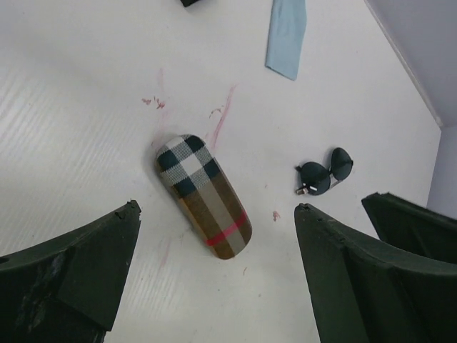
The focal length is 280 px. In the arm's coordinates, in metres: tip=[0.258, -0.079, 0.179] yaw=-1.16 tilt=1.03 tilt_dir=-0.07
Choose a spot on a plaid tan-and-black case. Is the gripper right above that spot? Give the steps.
Plaid tan-and-black case: at (203, 196)
Where the gripper would land: (122, 191)
Offset right in the picture ≈ 0.074 m
Offset up in the picture ≈ -0.006 m
Picture right, in the arm's axes = (cos(yaw), sin(yaw)) = (cos(-1.16), sin(-1.16)) = (0.399, -0.917)
Picture up, in the arm's axes = (-sin(yaw), cos(yaw)) = (0.917, 0.399)
Move = offset right × picture right + offset up × picture up = 0.074 × (0.399, -0.917) + (-0.006) × (0.917, 0.399) = (0.024, -0.070) m
Goal = tip + move = (0.258, -0.079) + (0.024, -0.070) = (0.282, -0.149) m
Length of the move = √(0.024² + (-0.070)²) = 0.074 m
Lined up (within 0.02 m)? 0.074 ≥ 0.02, so no
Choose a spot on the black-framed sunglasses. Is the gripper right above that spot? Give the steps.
Black-framed sunglasses: at (325, 173)
Where the gripper would land: (122, 191)
Offset right in the picture ≈ 0.315 m
Offset up in the picture ≈ 0.018 m
Picture right, in the arm's axes = (cos(yaw), sin(yaw)) = (cos(-1.16), sin(-1.16)) = (0.399, -0.917)
Picture up, in the arm's axes = (-sin(yaw), cos(yaw)) = (0.917, 0.399)
Move = offset right × picture right + offset up × picture up = 0.315 × (0.399, -0.917) + 0.018 × (0.917, 0.399) = (0.142, -0.282) m
Goal = tip + move = (0.258, -0.079) + (0.142, -0.282) = (0.400, -0.361) m
Length of the move = √(0.142² + (-0.282)²) = 0.316 m
Lined up (within 0.02 m)? 0.316 ≥ 0.02, so no
